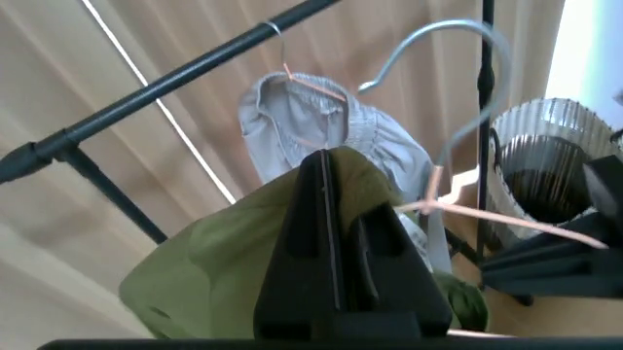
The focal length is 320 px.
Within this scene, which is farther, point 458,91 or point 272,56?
point 458,91

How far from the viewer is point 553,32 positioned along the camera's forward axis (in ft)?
3.560

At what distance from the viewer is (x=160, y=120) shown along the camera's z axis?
71.0 cm

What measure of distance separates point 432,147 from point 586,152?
530 mm

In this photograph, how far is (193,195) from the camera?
0.850 metres

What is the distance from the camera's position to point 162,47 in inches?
25.26

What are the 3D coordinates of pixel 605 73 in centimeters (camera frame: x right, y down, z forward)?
(114.8, -40.2, 120.8)

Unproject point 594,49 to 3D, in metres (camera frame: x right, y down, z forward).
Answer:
(1.086, -0.489, 1.190)

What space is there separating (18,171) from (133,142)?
354mm

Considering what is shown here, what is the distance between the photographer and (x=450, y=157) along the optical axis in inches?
47.37

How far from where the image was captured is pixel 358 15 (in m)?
0.776

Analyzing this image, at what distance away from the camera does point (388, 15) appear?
2.654 ft

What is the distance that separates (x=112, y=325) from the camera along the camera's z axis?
0.953m

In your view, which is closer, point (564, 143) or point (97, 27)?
point (97, 27)

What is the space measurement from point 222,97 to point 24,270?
2.110 feet

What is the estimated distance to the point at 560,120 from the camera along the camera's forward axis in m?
1.071

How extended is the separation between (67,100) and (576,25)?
155.4cm

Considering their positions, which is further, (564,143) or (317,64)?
(564,143)

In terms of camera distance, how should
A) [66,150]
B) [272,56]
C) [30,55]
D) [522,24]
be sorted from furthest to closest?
[522,24] > [272,56] > [30,55] > [66,150]

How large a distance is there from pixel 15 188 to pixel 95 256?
25.4 centimetres

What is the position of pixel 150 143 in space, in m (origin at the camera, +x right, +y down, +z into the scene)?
(-0.373, -0.078, 0.732)

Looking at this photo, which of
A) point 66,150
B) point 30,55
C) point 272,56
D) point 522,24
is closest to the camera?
point 66,150

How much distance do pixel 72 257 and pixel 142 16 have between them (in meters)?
0.617
